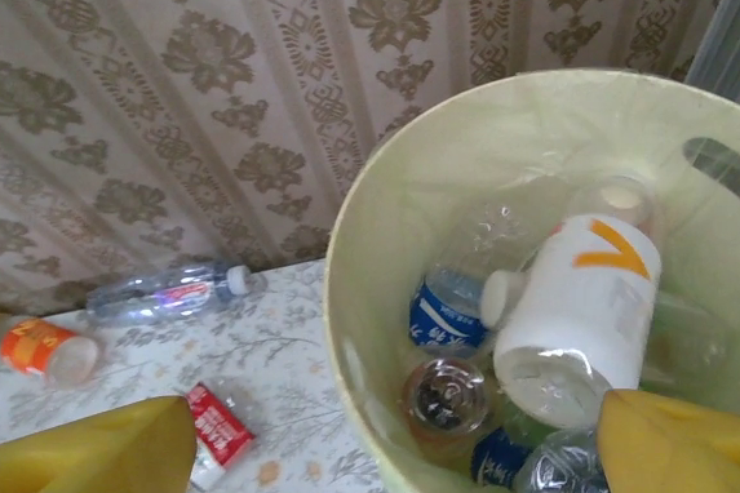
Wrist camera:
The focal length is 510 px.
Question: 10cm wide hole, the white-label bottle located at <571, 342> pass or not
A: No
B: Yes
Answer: B

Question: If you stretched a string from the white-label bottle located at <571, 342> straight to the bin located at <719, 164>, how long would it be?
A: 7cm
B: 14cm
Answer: B

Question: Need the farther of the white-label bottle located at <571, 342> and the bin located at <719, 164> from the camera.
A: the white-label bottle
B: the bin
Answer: B

